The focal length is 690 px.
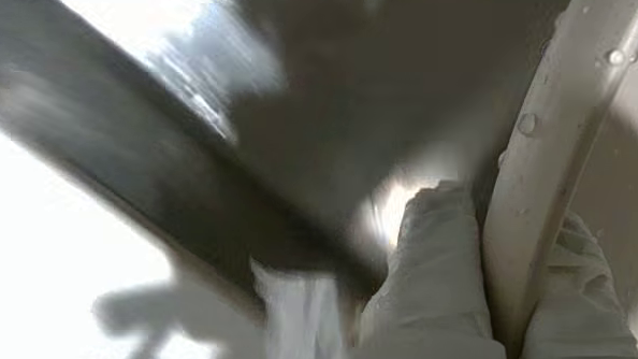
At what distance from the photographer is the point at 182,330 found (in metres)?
0.213

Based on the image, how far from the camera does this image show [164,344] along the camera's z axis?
212 millimetres

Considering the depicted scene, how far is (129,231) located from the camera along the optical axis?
0.208 m

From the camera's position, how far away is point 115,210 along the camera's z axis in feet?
0.680
